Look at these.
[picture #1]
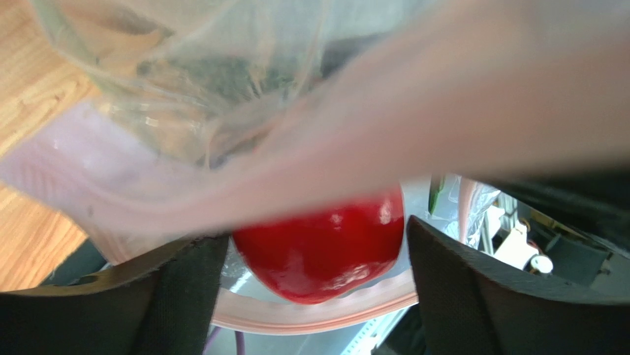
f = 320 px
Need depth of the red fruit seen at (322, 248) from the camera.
around 4.8in

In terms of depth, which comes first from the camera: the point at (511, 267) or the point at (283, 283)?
the point at (511, 267)

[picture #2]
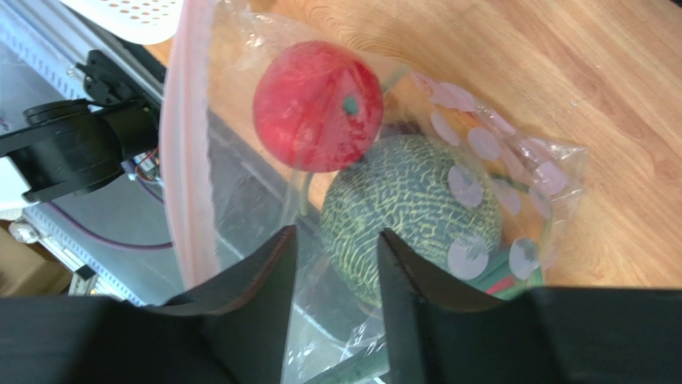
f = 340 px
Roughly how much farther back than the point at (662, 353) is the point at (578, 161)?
around 9.5in

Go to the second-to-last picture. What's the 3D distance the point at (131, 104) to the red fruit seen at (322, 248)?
around 7.5in

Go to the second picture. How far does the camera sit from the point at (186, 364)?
around 1.9in

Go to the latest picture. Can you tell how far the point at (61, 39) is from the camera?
around 17.1in

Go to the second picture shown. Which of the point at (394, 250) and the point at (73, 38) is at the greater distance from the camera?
the point at (73, 38)

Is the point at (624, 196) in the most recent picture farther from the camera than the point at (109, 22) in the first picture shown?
yes

